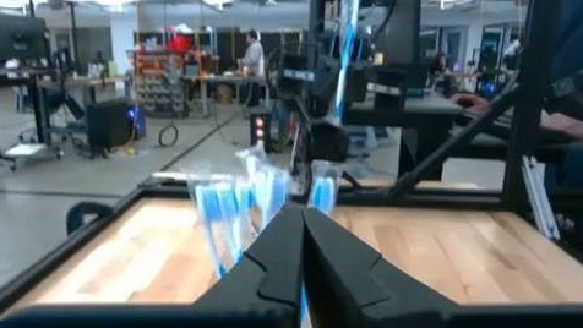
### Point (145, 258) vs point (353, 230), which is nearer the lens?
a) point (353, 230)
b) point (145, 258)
b) point (145, 258)

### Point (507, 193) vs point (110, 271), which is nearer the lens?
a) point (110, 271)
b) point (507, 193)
a) point (110, 271)

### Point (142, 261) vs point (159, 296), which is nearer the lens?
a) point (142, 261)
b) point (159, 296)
b) point (159, 296)

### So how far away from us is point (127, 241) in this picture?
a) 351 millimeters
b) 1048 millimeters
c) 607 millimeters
c) 607 millimeters

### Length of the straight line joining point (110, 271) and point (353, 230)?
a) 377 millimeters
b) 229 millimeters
a) 377 millimeters

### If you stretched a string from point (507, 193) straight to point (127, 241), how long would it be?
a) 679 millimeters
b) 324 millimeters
a) 679 millimeters

